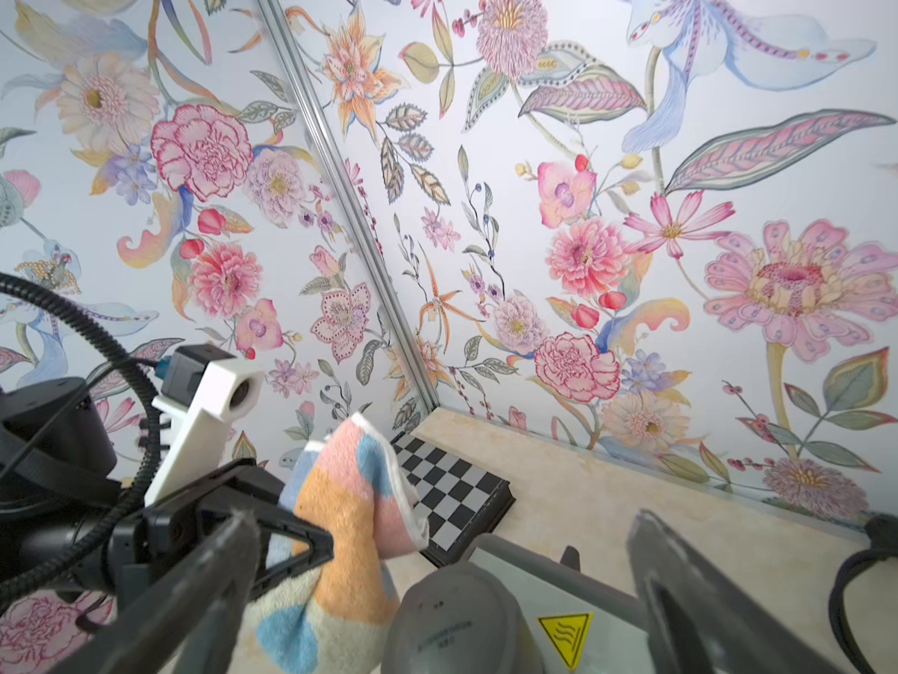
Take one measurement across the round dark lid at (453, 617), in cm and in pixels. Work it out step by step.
Physical span ≈ 6.6 cm
Opposite edges: (395, 617), (522, 617)
Apparent span = 522 - 395 = 127 px
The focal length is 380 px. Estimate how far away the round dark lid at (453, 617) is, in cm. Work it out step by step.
Depth = focal length × physical span / apparent span = 380 × 6.6 / 127 = 19.7 cm
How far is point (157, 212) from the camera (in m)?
0.640
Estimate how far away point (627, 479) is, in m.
0.598
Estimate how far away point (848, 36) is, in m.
0.297
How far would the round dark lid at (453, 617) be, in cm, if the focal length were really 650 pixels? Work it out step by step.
Depth = focal length × physical span / apparent span = 650 × 6.6 / 127 = 33.8 cm
